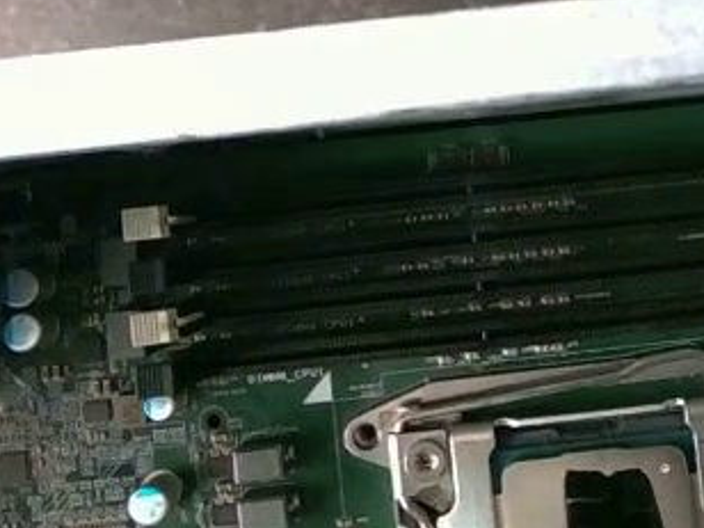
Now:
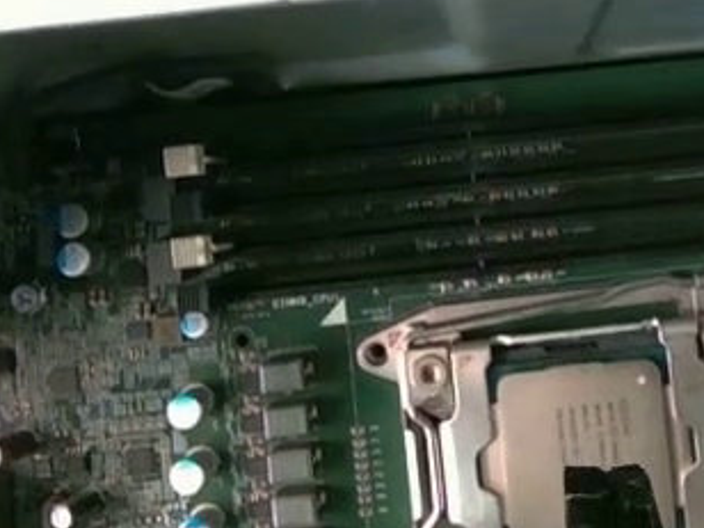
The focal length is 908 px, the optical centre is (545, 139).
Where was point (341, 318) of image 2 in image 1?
[326, 396]
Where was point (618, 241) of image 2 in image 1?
[638, 308]
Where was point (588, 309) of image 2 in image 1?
[605, 386]
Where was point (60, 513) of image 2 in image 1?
out of view
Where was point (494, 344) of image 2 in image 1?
[499, 426]
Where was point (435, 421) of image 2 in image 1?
[432, 514]
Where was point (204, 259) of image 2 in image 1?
[168, 335]
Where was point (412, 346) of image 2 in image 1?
[406, 428]
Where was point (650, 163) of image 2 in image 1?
[674, 221]
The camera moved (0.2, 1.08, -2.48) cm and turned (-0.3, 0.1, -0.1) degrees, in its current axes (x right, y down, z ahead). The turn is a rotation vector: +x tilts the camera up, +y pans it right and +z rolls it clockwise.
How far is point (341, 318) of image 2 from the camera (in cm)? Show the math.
Match in image 1: (326, 396)
Lens distortion: small
Without the rotation = (326, 396) rotated by (0.3, -0.1, 0.1) degrees = (324, 391)
Shift in y = 391 − 318 = 73 px
Pixels from centre = 391 − 139 = 252 px
Depth = (focal length × move down − pixels from centre × move ahead) / shift = (908 × 1.08 − 252 × (-2.48)) / 73 = (980.64 − (-624.96)) / 73 = 1605.6 / 73 = 22.0 cm
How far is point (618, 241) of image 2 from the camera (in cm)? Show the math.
Match in image 1: (638, 308)
Lens distortion: small
Without the rotation = (638, 308) rotated by (0.3, -0.1, 0.1) degrees = (636, 303)
Shift in y = 303 − 241 = 62 px
Pixels from centre = 303 − 139 = 164 px
Depth = (focal length × move down − pixels from centre × move ahead) / shift = (908 × 1.08 − 164 × (-2.48)) / 62 = (980.64 − (-406.72)) / 62 = 1387.36 / 62 = 22.4 cm
